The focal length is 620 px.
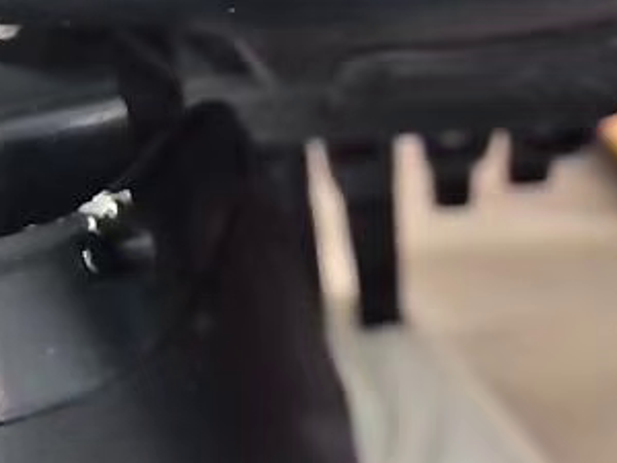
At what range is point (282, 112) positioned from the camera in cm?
7.9

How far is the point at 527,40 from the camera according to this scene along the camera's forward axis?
0.195 ft

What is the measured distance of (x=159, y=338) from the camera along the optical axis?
0.056 m

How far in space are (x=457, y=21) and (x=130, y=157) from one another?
3.3 centimetres

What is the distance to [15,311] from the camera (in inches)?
2.08

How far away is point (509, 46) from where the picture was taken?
61 millimetres

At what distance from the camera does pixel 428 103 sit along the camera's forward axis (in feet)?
0.246

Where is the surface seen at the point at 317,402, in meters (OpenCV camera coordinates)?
(0.001, 0.020, 0.072)

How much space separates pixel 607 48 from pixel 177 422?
0.183ft

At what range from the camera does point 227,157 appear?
6.5 cm

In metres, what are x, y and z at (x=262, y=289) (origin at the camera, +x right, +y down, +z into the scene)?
(-0.005, 0.006, 0.066)

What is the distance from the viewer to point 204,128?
0.063 m

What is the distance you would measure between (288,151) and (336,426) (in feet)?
0.132

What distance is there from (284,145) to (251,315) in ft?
0.112

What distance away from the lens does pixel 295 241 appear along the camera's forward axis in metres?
0.085

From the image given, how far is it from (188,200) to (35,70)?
0.064 feet

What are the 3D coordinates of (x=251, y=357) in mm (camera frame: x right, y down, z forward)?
(-6, 13, 63)
